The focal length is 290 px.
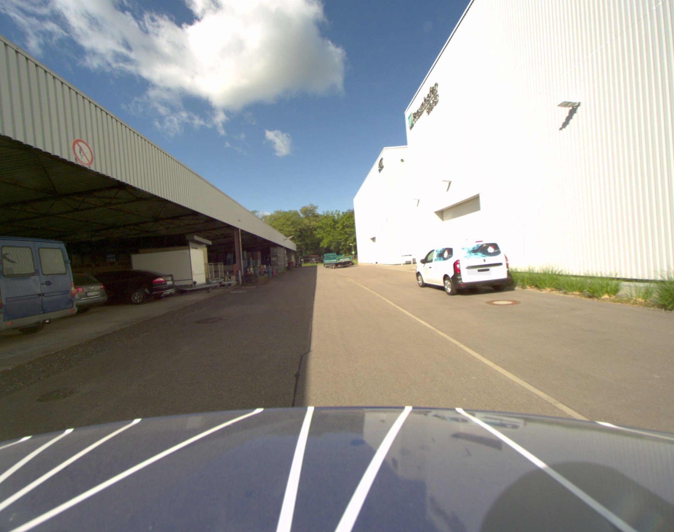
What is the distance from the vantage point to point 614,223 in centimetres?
960

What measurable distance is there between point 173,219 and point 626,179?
21843 millimetres

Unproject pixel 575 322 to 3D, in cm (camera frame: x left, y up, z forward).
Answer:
(-491, -116, 654)

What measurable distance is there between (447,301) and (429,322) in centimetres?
301

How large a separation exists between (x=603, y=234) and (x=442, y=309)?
5963mm

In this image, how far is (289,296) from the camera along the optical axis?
13.2 meters

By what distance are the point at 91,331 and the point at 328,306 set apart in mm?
6902

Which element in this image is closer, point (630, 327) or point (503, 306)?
point (630, 327)

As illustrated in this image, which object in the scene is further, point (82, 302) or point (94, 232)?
point (94, 232)

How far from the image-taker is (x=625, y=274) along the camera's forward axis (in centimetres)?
943

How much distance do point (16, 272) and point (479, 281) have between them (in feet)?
41.9

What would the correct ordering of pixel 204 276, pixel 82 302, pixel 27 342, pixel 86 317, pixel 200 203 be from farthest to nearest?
pixel 204 276, pixel 200 203, pixel 86 317, pixel 82 302, pixel 27 342

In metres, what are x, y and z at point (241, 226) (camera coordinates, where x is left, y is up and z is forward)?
(6.70, 2.73, 19.31)

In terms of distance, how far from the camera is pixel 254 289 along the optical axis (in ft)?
55.6

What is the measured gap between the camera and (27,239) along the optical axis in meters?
17.5

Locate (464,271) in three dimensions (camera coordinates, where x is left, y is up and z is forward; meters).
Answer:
(-3.91, -0.16, 9.42)

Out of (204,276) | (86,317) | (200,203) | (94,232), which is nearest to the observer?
(86,317)

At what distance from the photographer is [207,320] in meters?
8.21

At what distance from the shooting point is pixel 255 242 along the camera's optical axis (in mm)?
48776

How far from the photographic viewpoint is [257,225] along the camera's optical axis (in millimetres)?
24810

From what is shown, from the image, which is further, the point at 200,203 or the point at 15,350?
the point at 200,203

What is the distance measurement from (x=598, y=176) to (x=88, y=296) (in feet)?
55.6

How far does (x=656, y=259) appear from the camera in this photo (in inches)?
339
